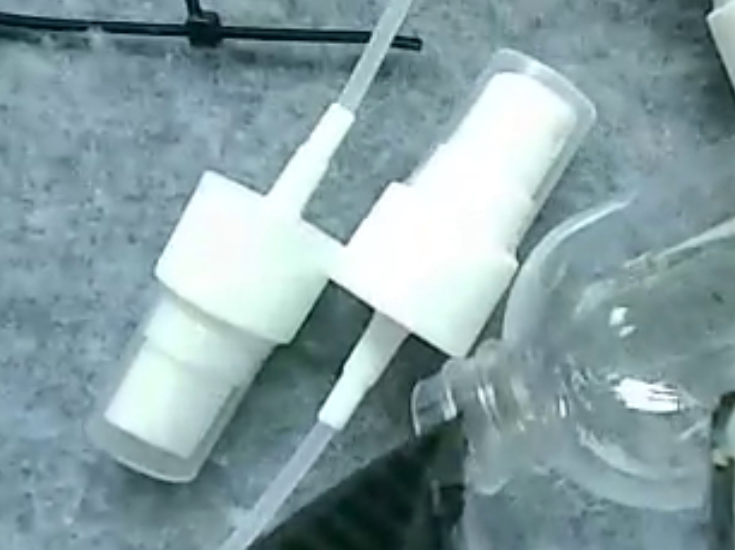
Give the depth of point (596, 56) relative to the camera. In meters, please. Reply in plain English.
In camera coordinates, point (596, 56) has a depth of 0.165 meters.
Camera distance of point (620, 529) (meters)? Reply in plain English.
Point (620, 529) lies at roughly 0.156 meters from the camera.
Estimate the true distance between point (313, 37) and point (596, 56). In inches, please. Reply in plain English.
The estimated distance from point (596, 56) to point (313, 37) is 1.7 inches.
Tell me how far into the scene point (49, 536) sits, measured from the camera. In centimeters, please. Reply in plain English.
The range from the camera to point (49, 536) is 17.6 centimeters.
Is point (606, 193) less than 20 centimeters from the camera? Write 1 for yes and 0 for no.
1
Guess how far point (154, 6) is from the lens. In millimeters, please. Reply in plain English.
The range from the camera to point (154, 6) is 182 millimeters.
